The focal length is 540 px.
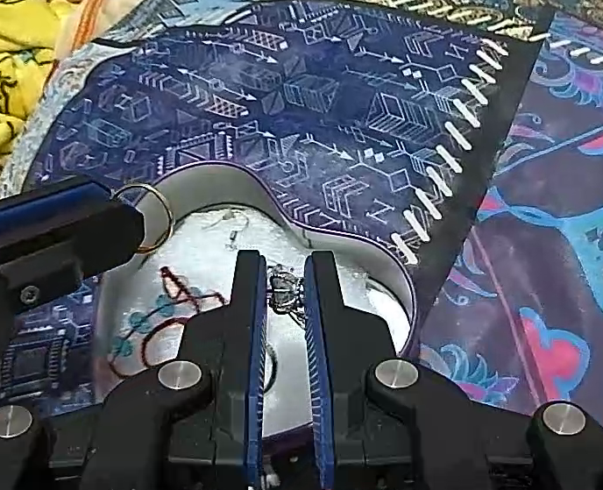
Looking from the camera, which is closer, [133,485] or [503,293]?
[133,485]

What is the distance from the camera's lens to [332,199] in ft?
0.671

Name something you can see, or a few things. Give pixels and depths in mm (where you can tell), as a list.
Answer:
- red cord bracelet (186, 300)
- heart-shaped jewelry box (203, 191): 187 mm

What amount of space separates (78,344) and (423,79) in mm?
172

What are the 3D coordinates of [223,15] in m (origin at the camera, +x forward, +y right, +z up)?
(0.269, -0.041, 0.122)

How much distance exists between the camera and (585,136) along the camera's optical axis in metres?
0.187

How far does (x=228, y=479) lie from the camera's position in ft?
0.241

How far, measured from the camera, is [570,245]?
0.568ft

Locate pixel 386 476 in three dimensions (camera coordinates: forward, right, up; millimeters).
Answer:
(75, 13, -35)

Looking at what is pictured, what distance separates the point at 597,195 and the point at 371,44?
11.9 cm

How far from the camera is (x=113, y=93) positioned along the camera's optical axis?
0.834 ft

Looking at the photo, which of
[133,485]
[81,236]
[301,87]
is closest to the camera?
[133,485]

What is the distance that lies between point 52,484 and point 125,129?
0.672 ft

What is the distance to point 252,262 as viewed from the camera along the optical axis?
0.115m

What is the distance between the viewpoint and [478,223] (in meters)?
0.190

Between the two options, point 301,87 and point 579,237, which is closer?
point 579,237

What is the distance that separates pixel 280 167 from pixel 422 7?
4.39 inches

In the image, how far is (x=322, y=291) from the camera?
0.105 metres
